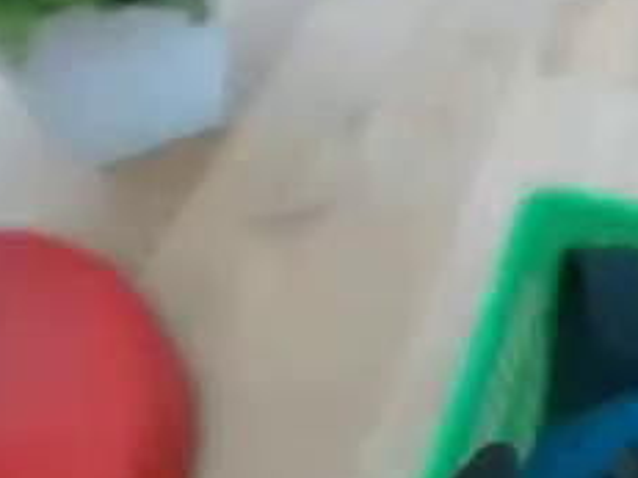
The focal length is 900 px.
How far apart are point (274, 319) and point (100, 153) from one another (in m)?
0.10

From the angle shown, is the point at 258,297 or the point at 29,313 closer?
the point at 29,313

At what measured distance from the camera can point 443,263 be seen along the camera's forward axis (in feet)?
0.91

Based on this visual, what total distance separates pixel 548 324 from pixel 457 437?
1.92 inches

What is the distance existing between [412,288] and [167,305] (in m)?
0.08

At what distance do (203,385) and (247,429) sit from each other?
2.2 centimetres

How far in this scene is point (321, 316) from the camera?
0.28m

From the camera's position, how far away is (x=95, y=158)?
13.28 inches

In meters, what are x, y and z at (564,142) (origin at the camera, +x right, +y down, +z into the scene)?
(0.084, -0.033, 0.301)

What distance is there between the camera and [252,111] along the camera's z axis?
34.4cm

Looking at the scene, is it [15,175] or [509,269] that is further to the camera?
[15,175]

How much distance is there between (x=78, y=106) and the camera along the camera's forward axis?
1.028ft

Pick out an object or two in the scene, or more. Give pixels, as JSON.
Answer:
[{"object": "dark band", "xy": [603, 335]}]

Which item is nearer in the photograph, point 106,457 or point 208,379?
point 106,457

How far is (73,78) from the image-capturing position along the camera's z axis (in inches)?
11.89

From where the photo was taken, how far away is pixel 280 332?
276 millimetres

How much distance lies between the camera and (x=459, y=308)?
0.27m

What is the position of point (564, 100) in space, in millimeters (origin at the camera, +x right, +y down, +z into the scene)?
(88, -49, 313)
